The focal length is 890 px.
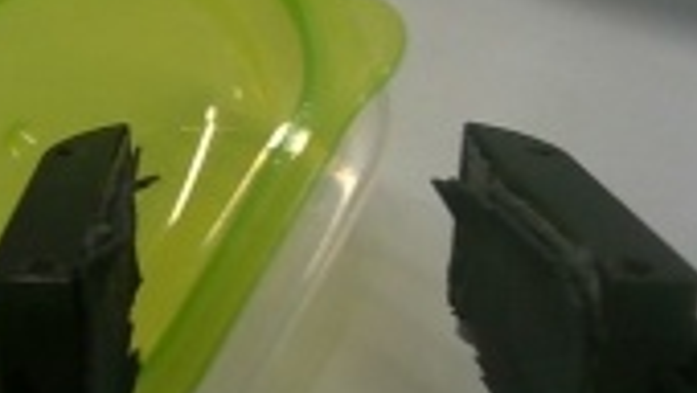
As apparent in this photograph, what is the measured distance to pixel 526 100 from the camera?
176 millimetres

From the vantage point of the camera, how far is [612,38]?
0.577ft

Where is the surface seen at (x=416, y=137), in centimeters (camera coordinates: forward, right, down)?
(18.0, 1.3, -1.2)

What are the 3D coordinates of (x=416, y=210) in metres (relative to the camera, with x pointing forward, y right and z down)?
(0.173, 0.012, 0.003)

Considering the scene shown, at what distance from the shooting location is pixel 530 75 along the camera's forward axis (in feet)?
0.58

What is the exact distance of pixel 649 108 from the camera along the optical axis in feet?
0.55

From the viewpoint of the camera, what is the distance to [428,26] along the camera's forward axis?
191 millimetres

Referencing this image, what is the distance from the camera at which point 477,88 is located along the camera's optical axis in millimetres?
181

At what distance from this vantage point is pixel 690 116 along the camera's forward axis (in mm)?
164

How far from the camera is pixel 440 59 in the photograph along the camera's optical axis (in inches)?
7.35

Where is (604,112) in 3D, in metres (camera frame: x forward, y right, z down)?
(0.170, 0.046, -0.016)

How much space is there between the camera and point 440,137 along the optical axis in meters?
0.18
